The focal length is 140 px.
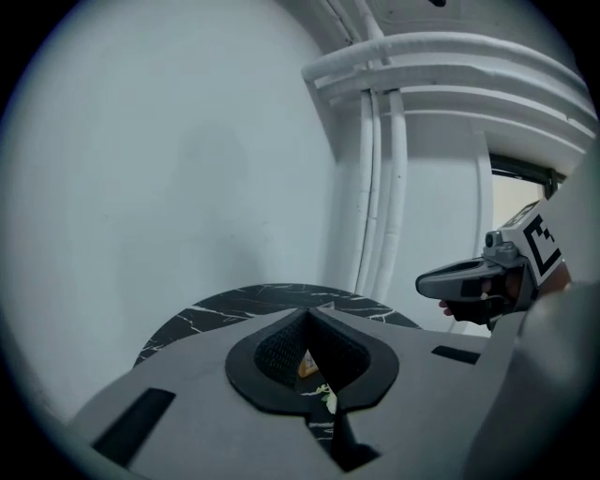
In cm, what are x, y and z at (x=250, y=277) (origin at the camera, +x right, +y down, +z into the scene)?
(-22.9, 17.0, 60.3)

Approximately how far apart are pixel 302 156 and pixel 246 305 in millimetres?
793

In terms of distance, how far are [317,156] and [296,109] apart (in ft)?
1.037

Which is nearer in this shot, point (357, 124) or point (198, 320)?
point (198, 320)

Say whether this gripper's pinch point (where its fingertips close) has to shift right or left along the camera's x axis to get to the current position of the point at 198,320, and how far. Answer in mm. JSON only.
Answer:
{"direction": "left", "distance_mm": 312}

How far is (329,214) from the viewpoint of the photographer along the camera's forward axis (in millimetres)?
1062

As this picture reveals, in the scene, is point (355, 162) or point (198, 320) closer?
point (198, 320)

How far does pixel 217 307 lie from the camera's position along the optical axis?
411mm

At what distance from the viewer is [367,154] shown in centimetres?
71.1

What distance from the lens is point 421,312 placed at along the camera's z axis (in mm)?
712

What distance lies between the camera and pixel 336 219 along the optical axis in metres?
1.056

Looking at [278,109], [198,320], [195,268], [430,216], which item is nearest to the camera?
[198,320]

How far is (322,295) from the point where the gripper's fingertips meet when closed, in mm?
519

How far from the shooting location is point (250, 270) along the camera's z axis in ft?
1.970

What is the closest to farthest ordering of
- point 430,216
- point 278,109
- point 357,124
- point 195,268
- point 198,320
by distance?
point 198,320, point 195,268, point 278,109, point 430,216, point 357,124

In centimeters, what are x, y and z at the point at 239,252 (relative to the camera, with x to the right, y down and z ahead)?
(-25.4, 5.1, 55.0)

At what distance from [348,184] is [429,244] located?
0.690 m

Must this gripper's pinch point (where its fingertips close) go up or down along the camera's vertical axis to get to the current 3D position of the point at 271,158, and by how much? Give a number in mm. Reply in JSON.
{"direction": "up", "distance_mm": 428}

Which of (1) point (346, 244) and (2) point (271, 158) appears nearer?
(2) point (271, 158)

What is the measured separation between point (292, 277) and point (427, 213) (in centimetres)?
92.6

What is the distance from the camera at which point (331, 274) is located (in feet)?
3.579

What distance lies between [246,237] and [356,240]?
59.1 cm

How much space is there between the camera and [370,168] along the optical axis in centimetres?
71.3

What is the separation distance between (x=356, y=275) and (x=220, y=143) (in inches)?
36.25

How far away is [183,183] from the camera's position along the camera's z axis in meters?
0.347

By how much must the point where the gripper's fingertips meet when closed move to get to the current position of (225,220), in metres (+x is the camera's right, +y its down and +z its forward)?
(-0.292, -0.126, 0.377)

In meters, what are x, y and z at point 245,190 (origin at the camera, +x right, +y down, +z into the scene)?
(-0.227, -0.198, 0.528)
